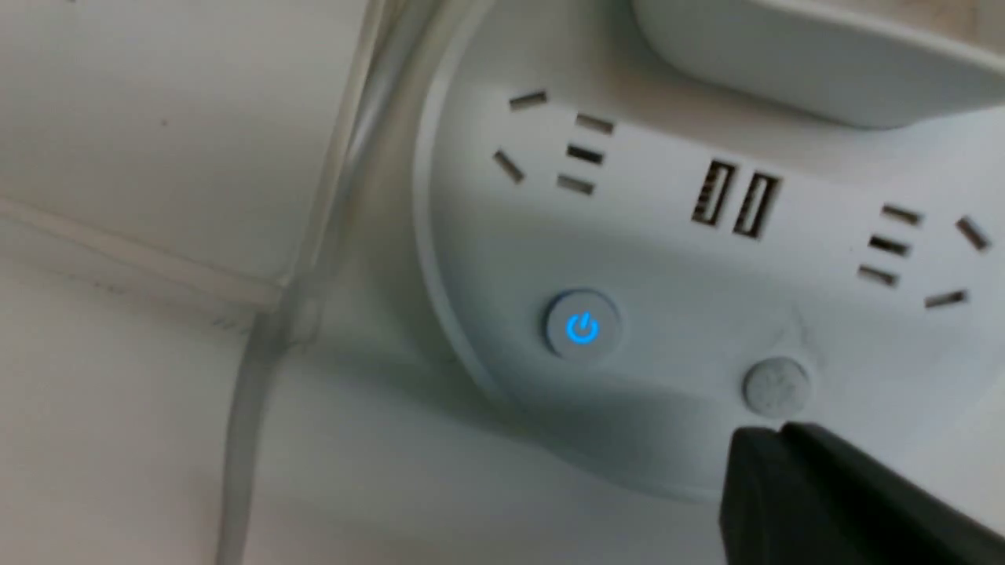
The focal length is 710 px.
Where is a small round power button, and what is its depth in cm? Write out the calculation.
Pixel: (581, 322)
Opposite edges: (546, 326), (619, 326)
Apparent size = 619 - 546 = 73 px
Physical size ≈ 1.5 cm
Depth = focal length · physical size / apparent size = 710 · 1.5 / 73 = 14.6 cm
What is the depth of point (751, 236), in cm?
14.3
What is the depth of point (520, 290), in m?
0.15
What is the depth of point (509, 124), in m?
0.14
